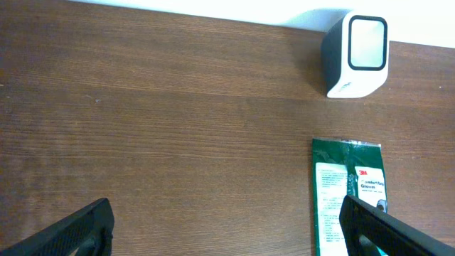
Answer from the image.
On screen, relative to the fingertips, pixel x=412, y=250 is lower.
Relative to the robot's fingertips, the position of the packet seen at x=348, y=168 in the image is higher.
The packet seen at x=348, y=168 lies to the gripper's right.
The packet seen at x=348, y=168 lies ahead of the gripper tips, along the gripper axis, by 24.8 cm.
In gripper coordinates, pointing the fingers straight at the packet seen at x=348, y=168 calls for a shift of 20.3 cm right and 15.8 cm down.
